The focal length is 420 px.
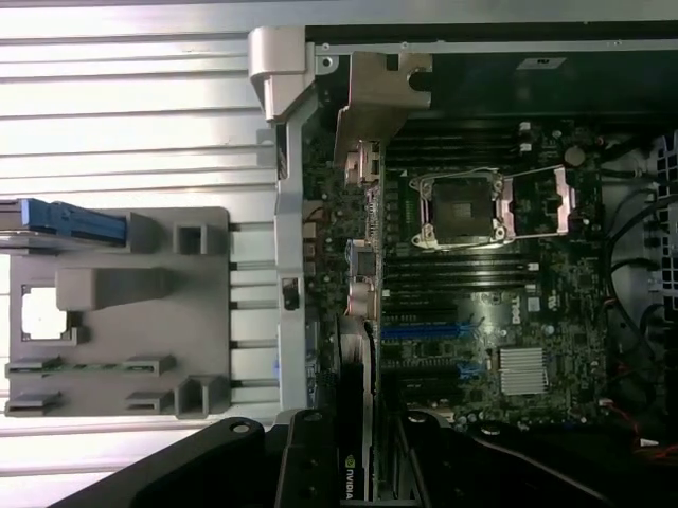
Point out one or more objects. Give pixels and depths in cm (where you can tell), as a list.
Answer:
- CPU socket (461, 210): 40.8 cm
- gpu (363, 316)

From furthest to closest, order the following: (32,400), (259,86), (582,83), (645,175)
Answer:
(645,175)
(32,400)
(582,83)
(259,86)

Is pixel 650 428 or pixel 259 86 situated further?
pixel 650 428

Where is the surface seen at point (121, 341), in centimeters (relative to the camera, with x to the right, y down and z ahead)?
(-21.7, 8.3, 41.4)

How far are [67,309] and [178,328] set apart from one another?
0.145 m

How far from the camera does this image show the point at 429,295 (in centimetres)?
40.6

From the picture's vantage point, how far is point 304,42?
0.851 feet

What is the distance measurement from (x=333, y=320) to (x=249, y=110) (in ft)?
0.755

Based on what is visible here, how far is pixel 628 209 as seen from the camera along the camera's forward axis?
16.61 inches

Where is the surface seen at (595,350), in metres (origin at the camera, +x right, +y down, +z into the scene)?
(0.255, 0.091, 0.408)

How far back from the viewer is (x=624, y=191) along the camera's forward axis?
42.5 centimetres

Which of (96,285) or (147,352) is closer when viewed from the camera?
(96,285)

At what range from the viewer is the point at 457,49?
0.264 m

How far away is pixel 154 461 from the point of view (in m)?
0.083

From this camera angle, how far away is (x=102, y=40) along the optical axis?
16.91 inches

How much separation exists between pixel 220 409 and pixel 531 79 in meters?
0.399

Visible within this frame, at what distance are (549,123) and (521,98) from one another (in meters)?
0.066

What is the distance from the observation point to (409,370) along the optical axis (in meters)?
0.406
